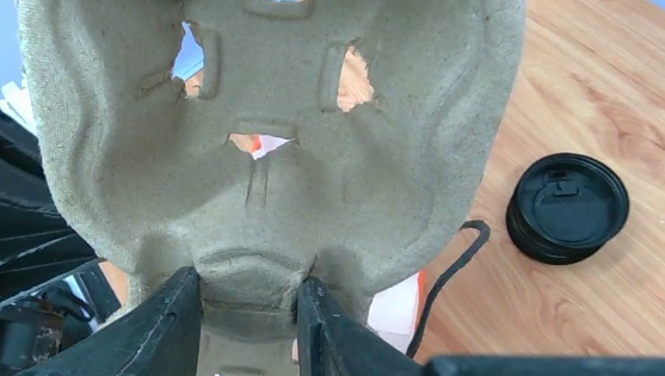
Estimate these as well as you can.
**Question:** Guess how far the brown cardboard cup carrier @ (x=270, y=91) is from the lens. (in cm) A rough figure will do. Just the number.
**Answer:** 15

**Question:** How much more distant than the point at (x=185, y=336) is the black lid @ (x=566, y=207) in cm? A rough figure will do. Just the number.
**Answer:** 38

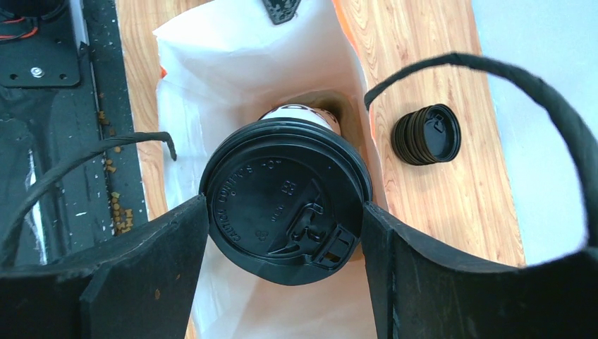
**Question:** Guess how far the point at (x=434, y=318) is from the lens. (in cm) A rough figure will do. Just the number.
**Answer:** 7

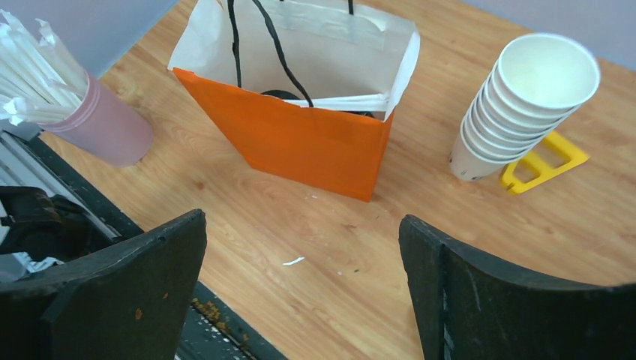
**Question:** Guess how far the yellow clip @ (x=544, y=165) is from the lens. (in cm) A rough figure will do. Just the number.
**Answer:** 49

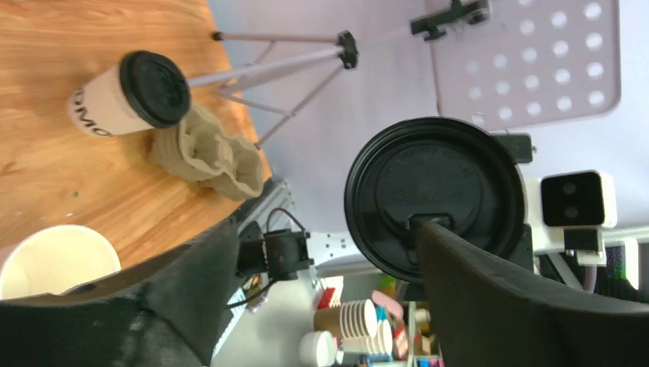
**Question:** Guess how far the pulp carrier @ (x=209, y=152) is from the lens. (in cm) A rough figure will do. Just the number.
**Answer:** 53

